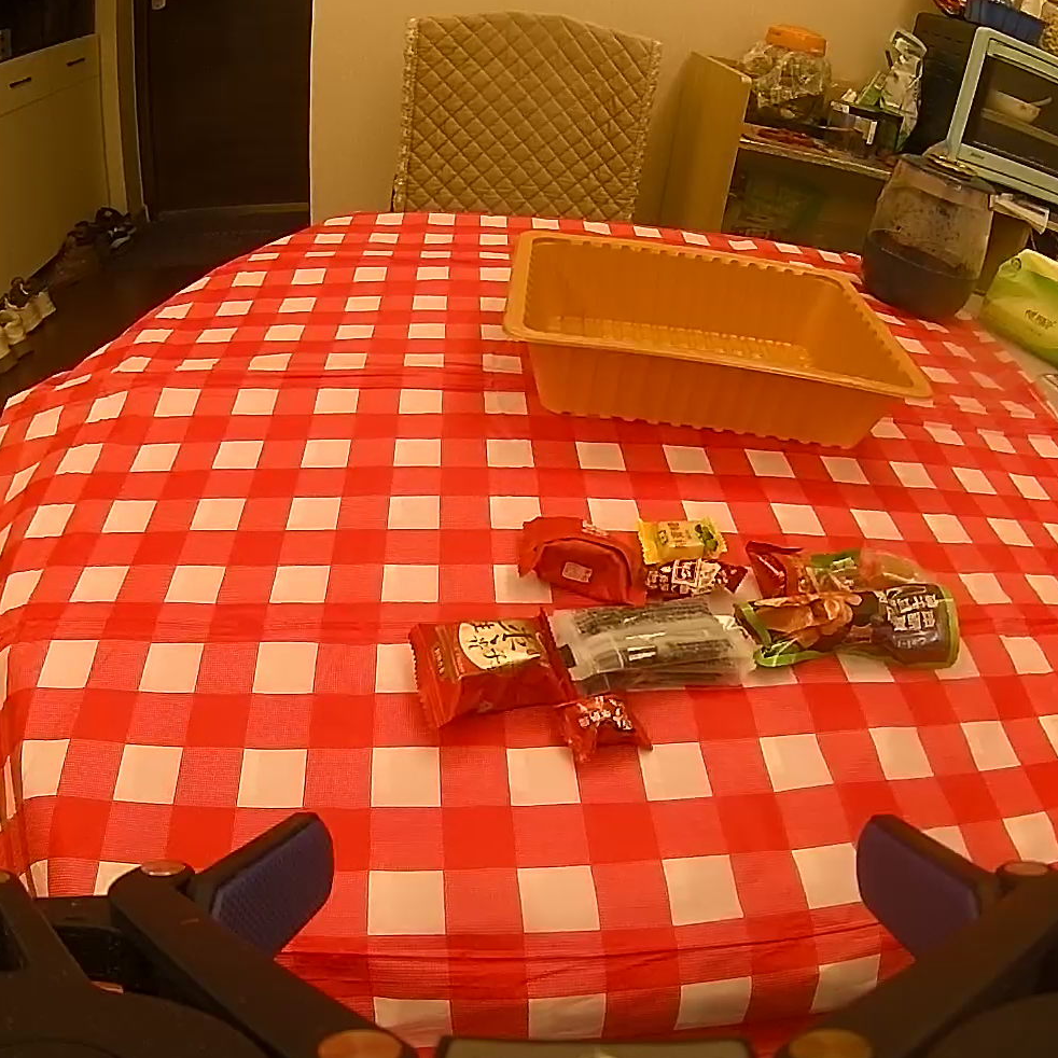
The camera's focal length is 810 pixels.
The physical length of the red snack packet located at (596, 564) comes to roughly 6.1 cm.
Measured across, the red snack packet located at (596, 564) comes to 3.2 cm.
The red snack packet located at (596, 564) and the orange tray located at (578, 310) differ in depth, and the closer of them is the red snack packet.
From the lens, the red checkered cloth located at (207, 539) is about 39.0 cm away.
